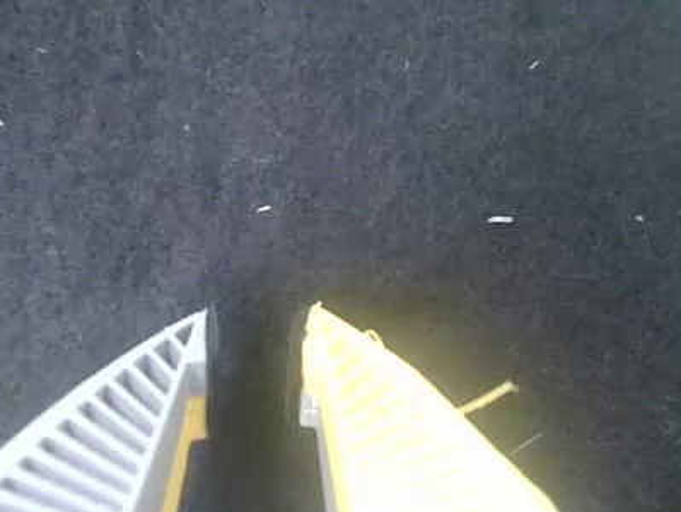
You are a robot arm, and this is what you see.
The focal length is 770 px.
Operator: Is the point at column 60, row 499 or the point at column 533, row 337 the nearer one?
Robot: The point at column 60, row 499
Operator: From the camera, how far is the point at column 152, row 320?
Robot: Approximately 0.128 m
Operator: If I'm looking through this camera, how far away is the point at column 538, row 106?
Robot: Approximately 0.133 m
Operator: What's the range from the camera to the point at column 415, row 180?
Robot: Approximately 0.132 m
